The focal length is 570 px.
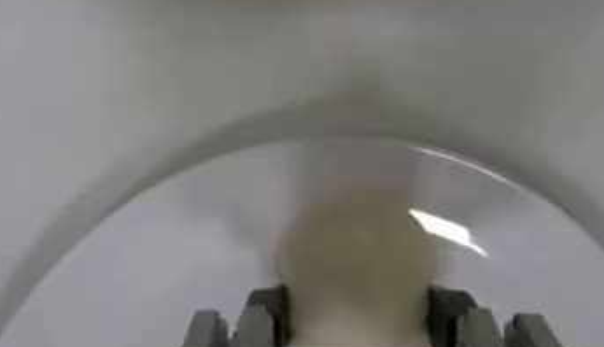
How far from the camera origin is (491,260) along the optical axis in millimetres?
270

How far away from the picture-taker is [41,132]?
0.901 ft

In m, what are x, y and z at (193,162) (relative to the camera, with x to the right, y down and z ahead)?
(-0.052, -0.006, 0.278)

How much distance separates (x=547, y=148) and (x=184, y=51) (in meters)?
0.19

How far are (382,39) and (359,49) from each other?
0.01 meters

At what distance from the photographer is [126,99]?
27.9cm

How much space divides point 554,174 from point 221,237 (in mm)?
171

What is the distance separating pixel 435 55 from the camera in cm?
29.1

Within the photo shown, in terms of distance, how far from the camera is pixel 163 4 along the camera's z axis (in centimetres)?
28.5

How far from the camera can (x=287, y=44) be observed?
0.29 meters

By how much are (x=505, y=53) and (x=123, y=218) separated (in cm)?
20.5

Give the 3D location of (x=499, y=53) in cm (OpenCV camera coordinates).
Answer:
(10.4, -6.3, 29.4)

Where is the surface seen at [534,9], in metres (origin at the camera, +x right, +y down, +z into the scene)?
(0.125, -0.087, 0.298)

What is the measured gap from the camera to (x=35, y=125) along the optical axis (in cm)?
27.5

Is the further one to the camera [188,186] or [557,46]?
[557,46]

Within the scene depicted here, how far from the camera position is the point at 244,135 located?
0.920 feet

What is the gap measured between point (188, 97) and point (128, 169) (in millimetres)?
44

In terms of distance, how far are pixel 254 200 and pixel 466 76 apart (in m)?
0.13

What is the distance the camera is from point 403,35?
29.1cm
